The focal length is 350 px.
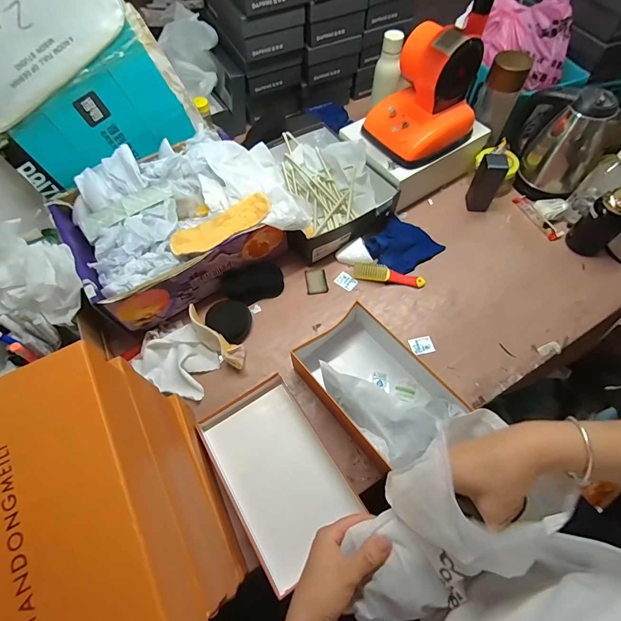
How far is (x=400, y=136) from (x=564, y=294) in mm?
493

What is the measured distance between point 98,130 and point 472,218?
853 mm

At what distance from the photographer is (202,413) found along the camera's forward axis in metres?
0.660

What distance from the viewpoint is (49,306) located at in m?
0.622

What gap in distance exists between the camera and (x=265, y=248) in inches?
29.94

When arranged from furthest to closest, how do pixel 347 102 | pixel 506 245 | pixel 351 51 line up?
pixel 347 102
pixel 351 51
pixel 506 245

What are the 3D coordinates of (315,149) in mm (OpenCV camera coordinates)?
(12, -413, 906)

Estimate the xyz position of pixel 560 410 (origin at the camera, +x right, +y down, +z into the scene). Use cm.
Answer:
(74.4, 29.9, 105.3)

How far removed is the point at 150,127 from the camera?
0.755 meters

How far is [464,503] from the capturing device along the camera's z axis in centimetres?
33.7

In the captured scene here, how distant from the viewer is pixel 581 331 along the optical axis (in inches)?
28.03

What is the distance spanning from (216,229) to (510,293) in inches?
25.11

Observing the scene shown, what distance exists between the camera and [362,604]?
36.5 centimetres

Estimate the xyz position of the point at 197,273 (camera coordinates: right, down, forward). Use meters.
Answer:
(-0.222, -0.073, 0.693)

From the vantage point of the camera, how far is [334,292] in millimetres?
781

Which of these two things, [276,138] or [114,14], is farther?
[276,138]

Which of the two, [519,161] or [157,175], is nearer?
[157,175]

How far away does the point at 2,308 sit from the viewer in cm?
61.0

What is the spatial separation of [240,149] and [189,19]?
0.499 meters

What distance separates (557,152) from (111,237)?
0.996m

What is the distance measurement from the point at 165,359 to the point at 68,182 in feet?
1.387

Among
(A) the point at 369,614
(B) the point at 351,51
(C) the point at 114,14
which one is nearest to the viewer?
(A) the point at 369,614
